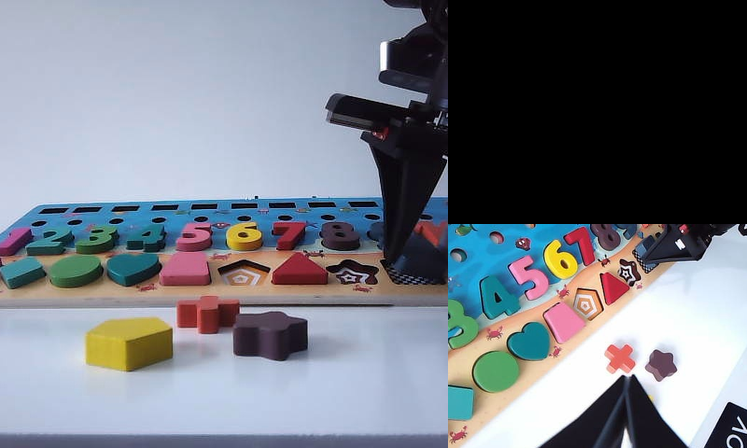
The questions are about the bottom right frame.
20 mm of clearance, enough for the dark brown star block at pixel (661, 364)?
no

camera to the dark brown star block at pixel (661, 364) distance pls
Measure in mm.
406 mm

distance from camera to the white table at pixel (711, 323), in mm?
500 mm

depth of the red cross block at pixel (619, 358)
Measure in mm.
389 mm

